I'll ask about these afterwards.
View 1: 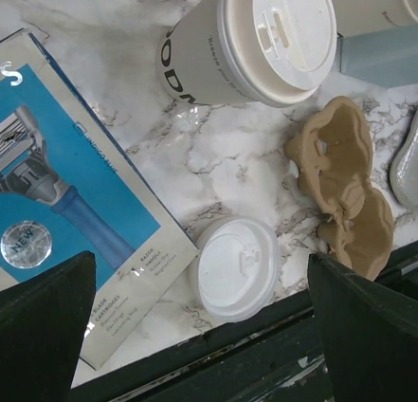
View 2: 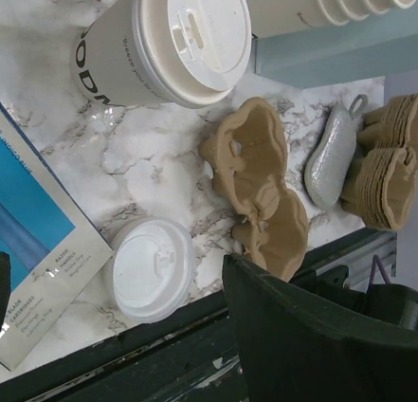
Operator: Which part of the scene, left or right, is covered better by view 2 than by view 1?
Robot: right
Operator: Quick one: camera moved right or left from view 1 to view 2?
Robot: right
